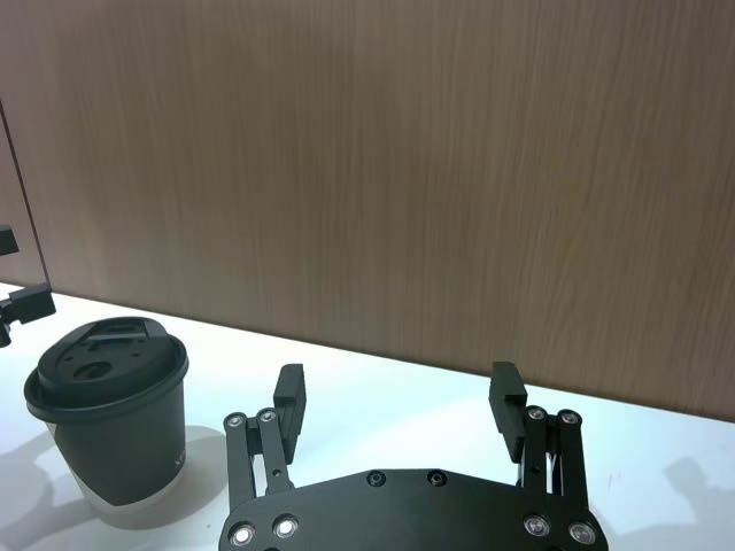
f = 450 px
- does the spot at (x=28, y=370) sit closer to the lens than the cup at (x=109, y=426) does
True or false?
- false
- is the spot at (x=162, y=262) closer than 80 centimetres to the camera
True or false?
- true
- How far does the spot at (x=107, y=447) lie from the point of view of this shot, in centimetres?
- 25.4 centimetres.
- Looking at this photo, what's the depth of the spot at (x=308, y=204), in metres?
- It's 0.432 metres away.
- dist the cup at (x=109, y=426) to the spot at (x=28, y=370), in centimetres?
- roughly 26.8 centimetres
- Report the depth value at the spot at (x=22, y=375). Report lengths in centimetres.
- The spot at (x=22, y=375) sits about 42.8 centimetres away.
